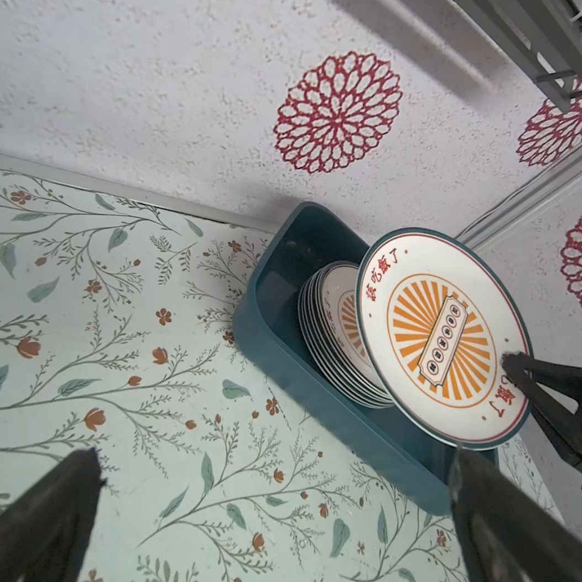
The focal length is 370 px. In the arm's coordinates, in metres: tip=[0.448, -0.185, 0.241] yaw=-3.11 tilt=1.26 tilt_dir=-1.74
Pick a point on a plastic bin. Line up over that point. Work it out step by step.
Plastic bin: pixel (273, 297)
Spot straight below the gripper: (76, 565)
Gap right in the picture ≈ 0.146 m
Gap up in the picture ≈ 0.253 m
Picture right, in the arm's axes = (cos(yaw), sin(yaw)) = (cos(-3.11), sin(-3.11)) = (-1.000, -0.032)
Picture up, in the arm's axes = (-sin(yaw), cos(yaw)) = (0.032, -1.000)
Move = gap right × picture right + gap up × picture up = 0.146 × (-1.000, -0.032) + 0.253 × (0.032, -1.000) = (-0.138, -0.258) m
New position = tip + move = (0.448, -0.185) + (-0.138, -0.258) = (0.310, -0.443) m
Distance to move = √((-0.138)² + (-0.258)²) = 0.293 m
Already lined up (within 0.02 m)? 0.293 ≥ 0.02, so no
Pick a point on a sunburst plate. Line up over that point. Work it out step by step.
Sunburst plate: pixel (441, 337)
Spot straight below the gripper: (76, 565)
Gap right in the picture ≈ 0.225 m
Gap up in the picture ≈ 0.145 m
Picture right, in the arm's axes = (cos(yaw), sin(yaw)) = (cos(-3.11), sin(-3.11)) = (-1.000, -0.032)
Picture up, in the arm's axes = (-sin(yaw), cos(yaw)) = (0.032, -1.000)
Move = gap right × picture right + gap up × picture up = 0.225 × (-1.000, -0.032) + 0.145 × (0.032, -1.000) = (-0.220, -0.152) m
New position = tip + move = (0.448, -0.185) + (-0.220, -0.152) = (0.228, -0.337) m
Distance to move = √((-0.220)² + (-0.152)²) = 0.267 m
Already lined up (within 0.02 m)? 0.267 ≥ 0.02, so no
